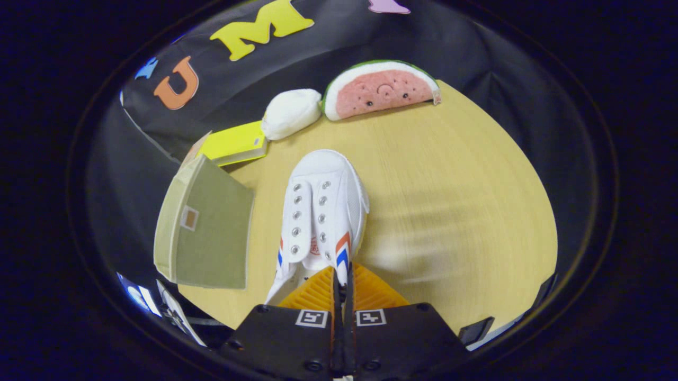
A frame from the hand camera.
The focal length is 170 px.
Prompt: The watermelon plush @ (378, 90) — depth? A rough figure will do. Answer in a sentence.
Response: Seen from the camera, the watermelon plush @ (378, 90) lies at a depth of 29 cm.

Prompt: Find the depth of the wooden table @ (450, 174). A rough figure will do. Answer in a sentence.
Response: The wooden table @ (450, 174) is at a depth of 24 cm.

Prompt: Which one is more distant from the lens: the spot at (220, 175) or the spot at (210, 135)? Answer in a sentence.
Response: Between the spot at (220, 175) and the spot at (210, 135), the object deeper in the scene is the spot at (210, 135).

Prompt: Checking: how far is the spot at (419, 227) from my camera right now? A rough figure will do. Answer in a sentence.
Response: Judging by eye, the spot at (419, 227) is 22 cm from the camera.

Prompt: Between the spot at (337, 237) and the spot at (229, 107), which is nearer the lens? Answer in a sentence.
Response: When the spot at (229, 107) and the spot at (337, 237) are compared by distance to the camera, the closer is the spot at (337, 237).

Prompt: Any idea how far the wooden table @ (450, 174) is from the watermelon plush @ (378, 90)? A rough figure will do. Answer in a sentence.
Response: The direct distance between the wooden table @ (450, 174) and the watermelon plush @ (378, 90) works out to 24 cm.

